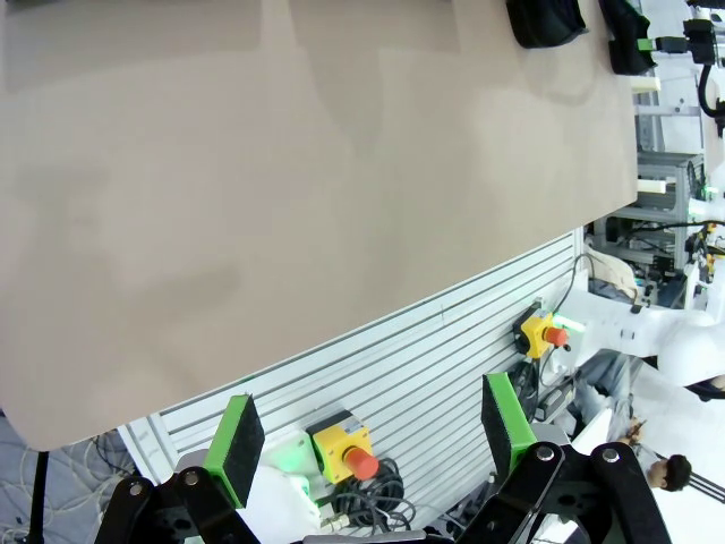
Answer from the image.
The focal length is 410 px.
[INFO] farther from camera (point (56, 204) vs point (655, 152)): Point (655, 152).
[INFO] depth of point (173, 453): 46 centimetres.
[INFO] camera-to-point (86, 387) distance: 27 centimetres.
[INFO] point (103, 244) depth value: 27 centimetres.
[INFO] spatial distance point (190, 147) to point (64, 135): 10 centimetres.
